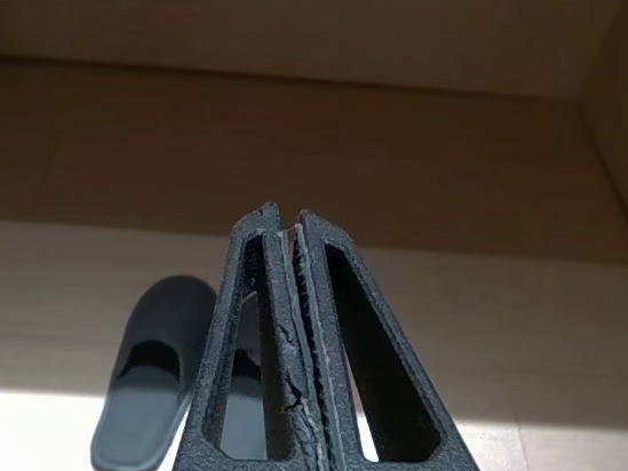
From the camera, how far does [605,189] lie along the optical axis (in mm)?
1179

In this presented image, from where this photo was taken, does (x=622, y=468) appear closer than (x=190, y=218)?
Yes

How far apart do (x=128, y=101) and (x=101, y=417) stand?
586mm

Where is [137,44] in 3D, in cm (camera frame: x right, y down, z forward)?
(-29.8, -32.2, 122.3)

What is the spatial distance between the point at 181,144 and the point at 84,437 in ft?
1.66

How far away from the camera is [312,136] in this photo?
1179 millimetres

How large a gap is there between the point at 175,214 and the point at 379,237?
0.29m

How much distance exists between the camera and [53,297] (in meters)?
0.89

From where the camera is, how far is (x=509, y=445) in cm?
84.3

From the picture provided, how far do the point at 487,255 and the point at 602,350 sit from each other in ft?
0.62

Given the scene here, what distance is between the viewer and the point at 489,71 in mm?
1283

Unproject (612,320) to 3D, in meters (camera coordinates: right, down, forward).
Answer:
(0.381, 0.111, 0.992)

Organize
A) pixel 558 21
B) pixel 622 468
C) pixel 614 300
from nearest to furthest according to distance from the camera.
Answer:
1. pixel 622 468
2. pixel 614 300
3. pixel 558 21

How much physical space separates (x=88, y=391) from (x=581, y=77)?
959 mm

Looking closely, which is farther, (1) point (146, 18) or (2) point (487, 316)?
(1) point (146, 18)

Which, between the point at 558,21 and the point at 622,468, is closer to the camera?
the point at 622,468

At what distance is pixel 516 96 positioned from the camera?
1.32 metres

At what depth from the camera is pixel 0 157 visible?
41.49 inches

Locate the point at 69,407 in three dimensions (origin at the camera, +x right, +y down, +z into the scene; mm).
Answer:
(-275, 192, 794)

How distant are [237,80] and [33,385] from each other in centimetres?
65.6

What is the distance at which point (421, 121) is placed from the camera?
1239 millimetres

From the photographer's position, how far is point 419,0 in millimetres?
1192

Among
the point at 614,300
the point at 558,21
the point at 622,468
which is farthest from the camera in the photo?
the point at 558,21
